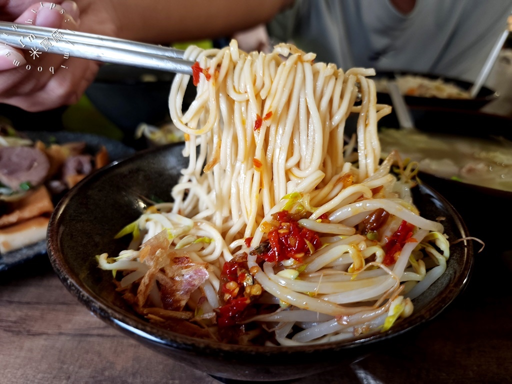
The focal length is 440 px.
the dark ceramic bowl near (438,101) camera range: 42.0 cm.
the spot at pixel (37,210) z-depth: 29.8 cm.
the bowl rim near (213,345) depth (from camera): 16.8 cm.
